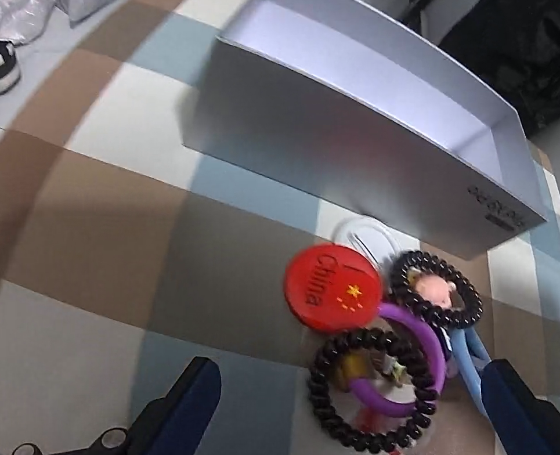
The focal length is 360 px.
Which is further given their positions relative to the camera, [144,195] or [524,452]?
[144,195]

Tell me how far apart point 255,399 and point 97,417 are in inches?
2.44

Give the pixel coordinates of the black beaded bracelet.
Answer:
[372, 396]

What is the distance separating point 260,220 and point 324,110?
0.057 metres

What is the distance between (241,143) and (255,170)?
0.018 metres

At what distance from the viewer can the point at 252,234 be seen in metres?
0.158

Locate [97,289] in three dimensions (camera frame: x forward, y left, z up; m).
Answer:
(0.123, 0.071, -0.021)

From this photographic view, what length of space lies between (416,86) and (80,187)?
202mm

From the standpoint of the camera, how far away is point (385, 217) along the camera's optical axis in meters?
0.184

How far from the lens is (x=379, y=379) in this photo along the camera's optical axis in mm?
147

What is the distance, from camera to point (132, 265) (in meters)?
0.132

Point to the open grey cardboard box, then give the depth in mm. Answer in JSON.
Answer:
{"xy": [350, 129], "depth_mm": 138}

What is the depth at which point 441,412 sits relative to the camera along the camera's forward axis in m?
0.149

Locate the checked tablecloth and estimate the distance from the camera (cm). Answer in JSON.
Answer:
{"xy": [60, 223], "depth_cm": 12.7}

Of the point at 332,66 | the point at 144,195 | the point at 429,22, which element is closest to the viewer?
the point at 144,195

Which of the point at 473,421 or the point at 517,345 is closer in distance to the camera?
the point at 473,421

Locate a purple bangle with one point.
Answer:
(416,339)

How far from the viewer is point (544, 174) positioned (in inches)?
12.22

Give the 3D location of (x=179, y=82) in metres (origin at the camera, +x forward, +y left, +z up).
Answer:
(0.179, 0.057, 0.079)

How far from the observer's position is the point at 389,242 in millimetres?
182

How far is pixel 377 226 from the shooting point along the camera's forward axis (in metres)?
0.183
